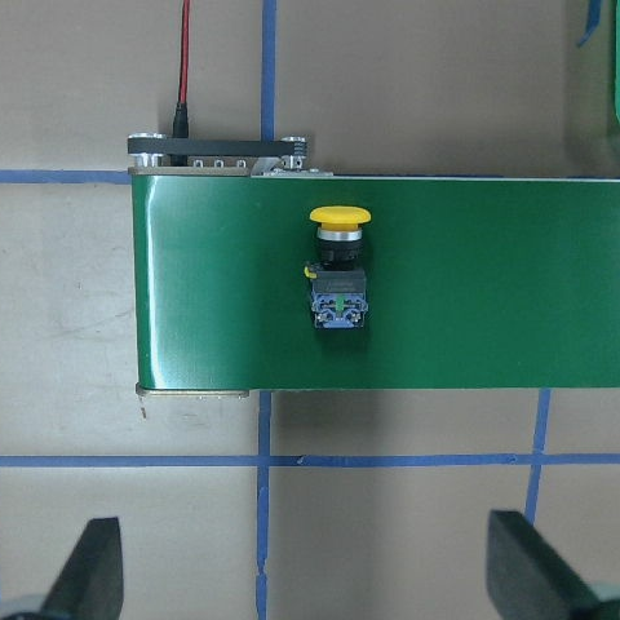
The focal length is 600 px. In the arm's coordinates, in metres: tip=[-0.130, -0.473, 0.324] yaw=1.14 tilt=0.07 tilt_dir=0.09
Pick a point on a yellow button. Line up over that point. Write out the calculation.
Yellow button: pixel (339, 264)
Spot straight below the gripper: (259, 330)
Error right in the image ≈ 0.053 m
Error up in the image ≈ 0.046 m
Image right, in the arm's axes = (cos(yaw), sin(yaw)) = (cos(1.14), sin(1.14)) = (0.418, 0.909)
Image up, in the arm's axes = (-sin(yaw), cos(yaw)) = (-0.909, 0.418)
Move = error right · image right + error up · image up = 0.053 · (0.418, 0.909) + 0.046 · (-0.909, 0.418) = (-0.020, 0.067) m
Target = tip + move = (-0.130, -0.473) + (-0.020, 0.067) = (-0.150, -0.406) m
Distance to move = √((-0.020)² + 0.067²) = 0.070 m
Lined up to begin with (within 0.02 m)? 0.070 ≥ 0.02, so no
